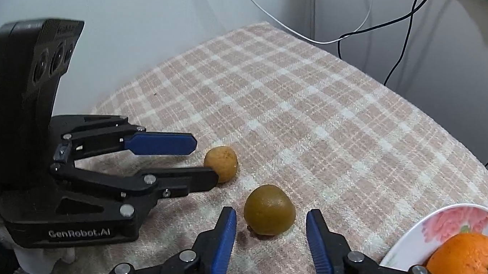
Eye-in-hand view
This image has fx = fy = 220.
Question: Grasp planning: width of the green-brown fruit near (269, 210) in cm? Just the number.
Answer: 3.1

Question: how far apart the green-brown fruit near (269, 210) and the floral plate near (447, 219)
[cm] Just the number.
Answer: 12.1

